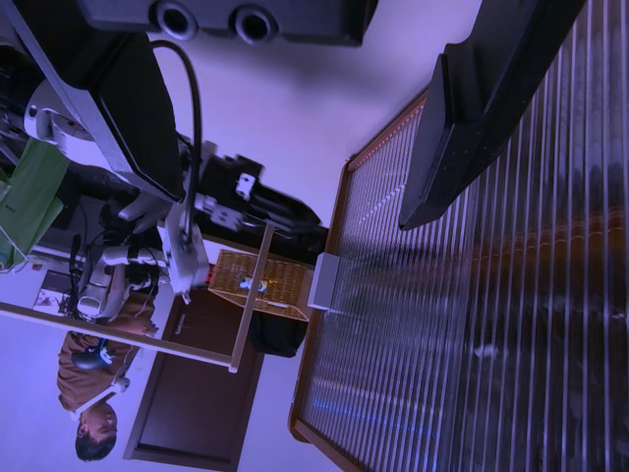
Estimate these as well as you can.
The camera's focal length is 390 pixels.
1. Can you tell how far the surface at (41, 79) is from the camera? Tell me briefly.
It's about 0.316m away.
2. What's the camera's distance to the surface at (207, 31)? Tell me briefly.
Looks like 0.058m.
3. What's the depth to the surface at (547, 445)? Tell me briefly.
Roughly 0.151m.
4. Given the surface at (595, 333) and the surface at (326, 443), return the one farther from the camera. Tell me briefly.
The surface at (326, 443) lies farther out.
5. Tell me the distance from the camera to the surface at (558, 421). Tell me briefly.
It's roughly 0.150m from the lens.
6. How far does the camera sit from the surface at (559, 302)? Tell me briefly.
0.166m from the camera.
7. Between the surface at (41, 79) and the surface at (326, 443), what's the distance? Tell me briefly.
~0.382m
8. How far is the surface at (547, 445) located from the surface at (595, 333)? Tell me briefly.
~0.048m
